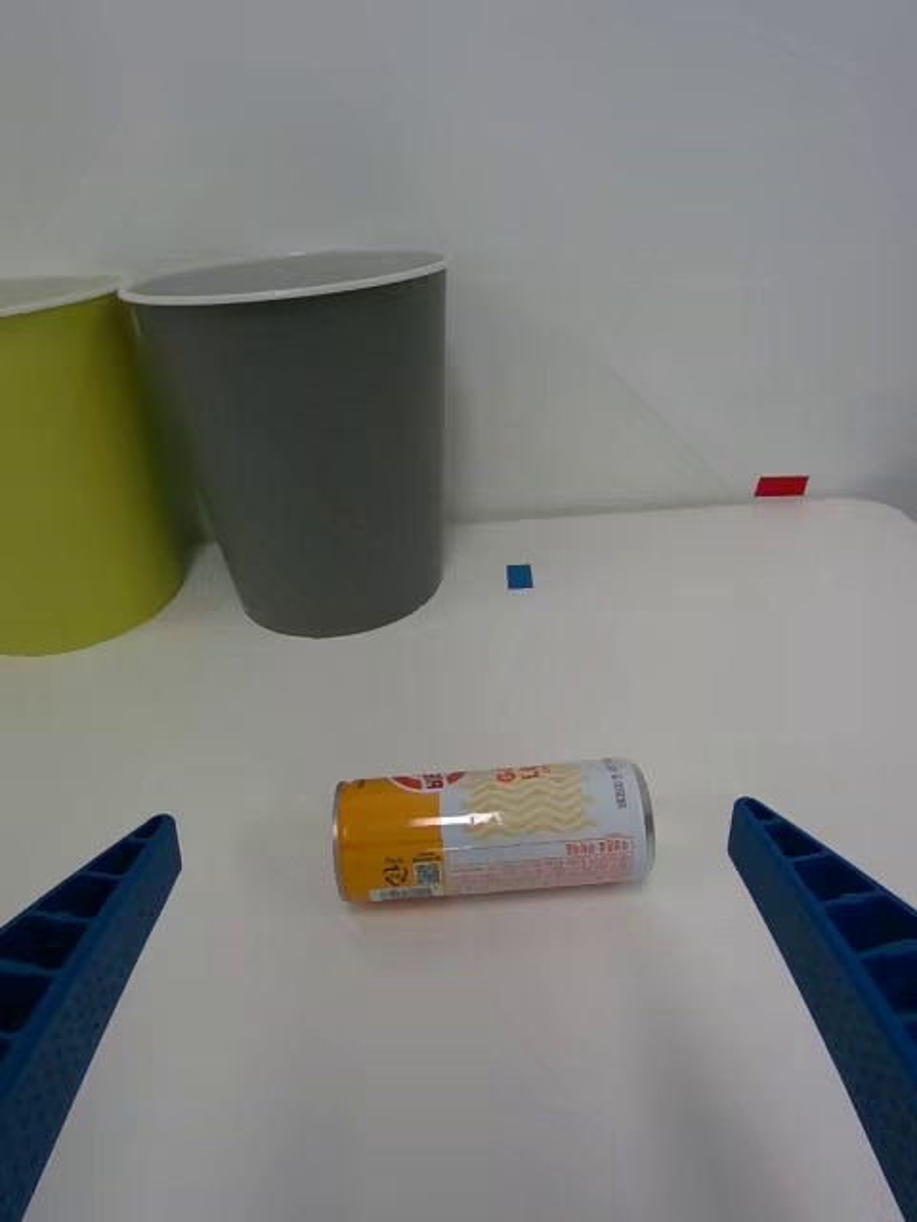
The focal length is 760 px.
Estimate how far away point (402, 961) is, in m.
0.31
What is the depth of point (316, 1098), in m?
0.27
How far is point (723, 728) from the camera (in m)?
0.42
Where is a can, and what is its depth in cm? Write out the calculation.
Location: (493, 831)
Edge pixels: (335, 843), (651, 820)
Size in pixels = √((651 - 335)² + (843 - 820)²) = 317 px
True size ≈ 13.1 cm
Distance from the camera = focal length × true size / size in pixels = 760 × 13.1 / 317 = 31.4 cm
